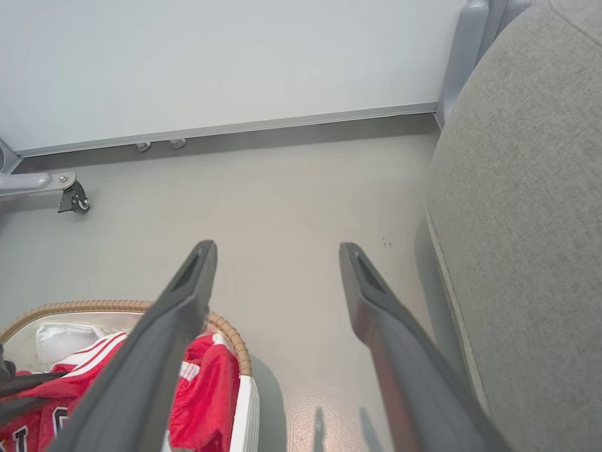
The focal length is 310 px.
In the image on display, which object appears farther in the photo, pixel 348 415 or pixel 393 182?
pixel 393 182

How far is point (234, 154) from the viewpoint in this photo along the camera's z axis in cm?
65.7

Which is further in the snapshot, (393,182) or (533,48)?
(393,182)

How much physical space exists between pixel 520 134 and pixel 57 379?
1.428 ft

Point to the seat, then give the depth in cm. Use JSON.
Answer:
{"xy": [555, 220], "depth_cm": 18.0}

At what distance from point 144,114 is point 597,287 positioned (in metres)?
0.656

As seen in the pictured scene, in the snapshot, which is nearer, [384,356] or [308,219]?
[384,356]

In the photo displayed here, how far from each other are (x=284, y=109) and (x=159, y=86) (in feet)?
0.753

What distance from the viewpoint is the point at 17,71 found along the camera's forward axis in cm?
48.9

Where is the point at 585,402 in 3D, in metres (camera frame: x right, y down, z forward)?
(0.136, 0.084, 0.155)

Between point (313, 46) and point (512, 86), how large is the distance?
1.124 ft

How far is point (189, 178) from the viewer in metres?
0.624

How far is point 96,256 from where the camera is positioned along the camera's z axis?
1.722 ft

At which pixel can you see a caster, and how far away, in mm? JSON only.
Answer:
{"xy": [75, 200], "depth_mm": 555}

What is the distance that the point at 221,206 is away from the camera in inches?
22.36

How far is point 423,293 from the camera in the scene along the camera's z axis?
43.5cm

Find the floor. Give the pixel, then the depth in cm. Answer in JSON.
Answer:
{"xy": [273, 188], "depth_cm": 58.0}

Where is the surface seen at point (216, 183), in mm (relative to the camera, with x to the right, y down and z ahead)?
(-170, -85, 606)

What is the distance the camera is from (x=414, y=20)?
0.461 meters

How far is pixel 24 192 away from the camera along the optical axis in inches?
21.76
